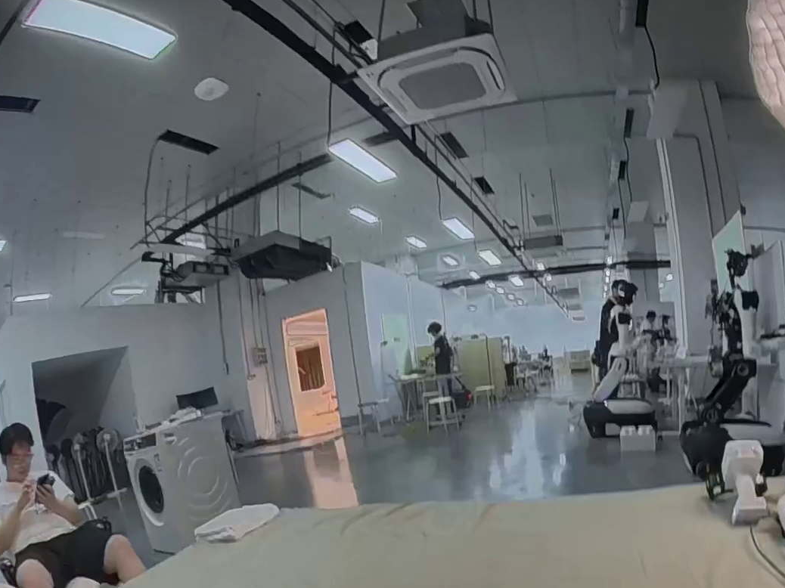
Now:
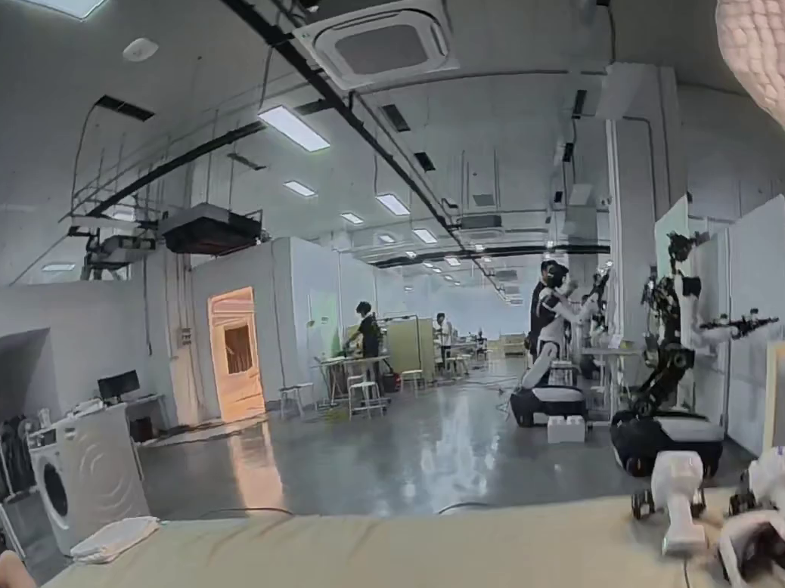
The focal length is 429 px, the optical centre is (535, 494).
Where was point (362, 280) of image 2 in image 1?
[430, 301]
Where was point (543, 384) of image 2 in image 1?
[613, 397]
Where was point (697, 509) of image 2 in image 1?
[760, 488]
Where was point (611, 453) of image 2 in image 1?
[681, 460]
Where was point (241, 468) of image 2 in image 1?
[315, 480]
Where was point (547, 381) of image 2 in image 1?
[617, 394]
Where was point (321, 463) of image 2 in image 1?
[399, 474]
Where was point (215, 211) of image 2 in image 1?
[286, 238]
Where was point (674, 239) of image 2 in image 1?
[732, 255]
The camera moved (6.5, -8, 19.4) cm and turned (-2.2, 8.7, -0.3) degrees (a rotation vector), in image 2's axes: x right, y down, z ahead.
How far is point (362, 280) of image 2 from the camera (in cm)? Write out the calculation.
Match in image 1: (430, 301)
Lens distortion: too large to triangulate
Estimated depth: about 649.5 cm
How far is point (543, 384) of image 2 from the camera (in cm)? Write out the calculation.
Match in image 1: (613, 397)
Lens distortion: small
Corrected for the turn = (613, 397) rotated by (2.2, -8.7, 0.3) degrees = (548, 381)
Disparity in x = 548 - 543 = 5 px, too small to triangulate
Estimated depth: about 403.7 cm
